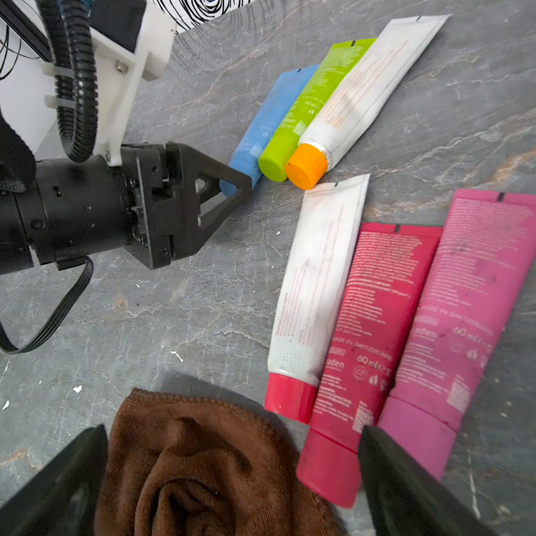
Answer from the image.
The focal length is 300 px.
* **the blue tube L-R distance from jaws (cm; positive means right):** 5.3
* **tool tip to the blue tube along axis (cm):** 27.6
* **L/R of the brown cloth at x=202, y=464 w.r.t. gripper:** left
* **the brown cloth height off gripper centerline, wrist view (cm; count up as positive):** -9.0
